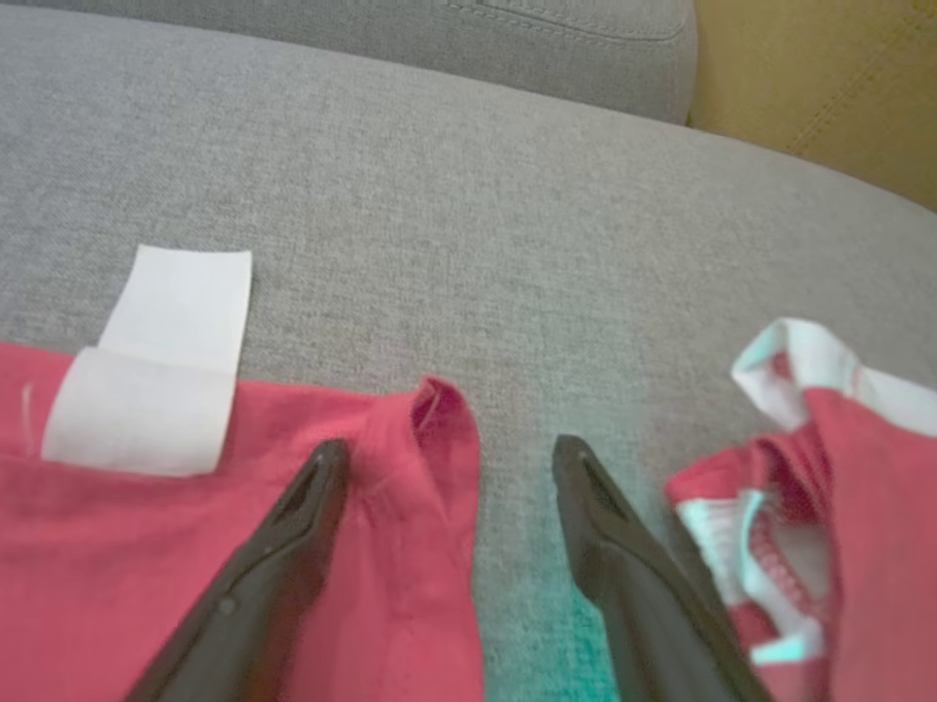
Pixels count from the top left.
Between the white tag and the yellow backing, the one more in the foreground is the white tag.
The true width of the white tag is 2.9cm.
